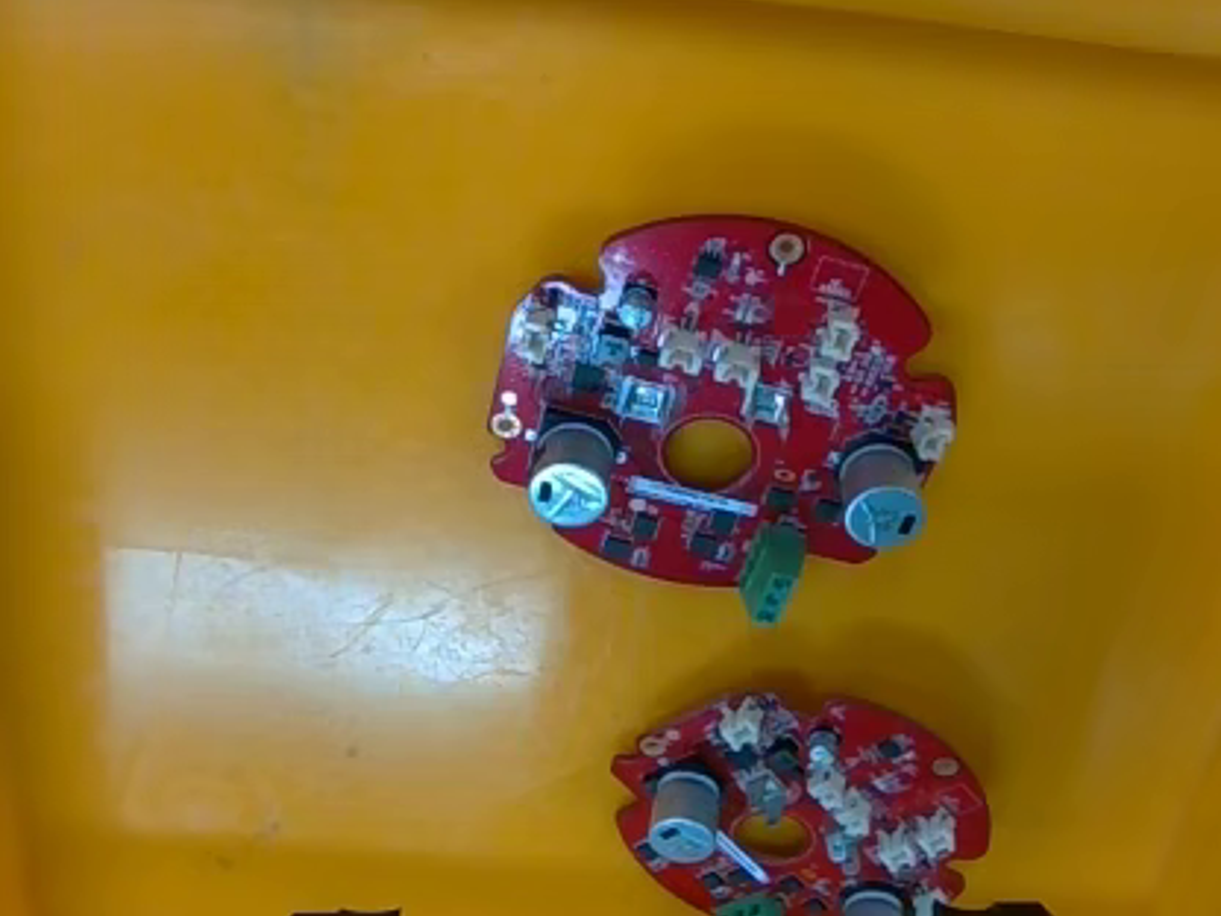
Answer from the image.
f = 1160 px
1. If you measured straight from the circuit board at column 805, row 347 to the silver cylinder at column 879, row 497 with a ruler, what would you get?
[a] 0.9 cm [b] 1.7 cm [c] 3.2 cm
[c]
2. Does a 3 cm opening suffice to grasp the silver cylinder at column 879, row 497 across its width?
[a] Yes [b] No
[a]
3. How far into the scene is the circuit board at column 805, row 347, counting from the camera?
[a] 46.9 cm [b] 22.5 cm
[b]
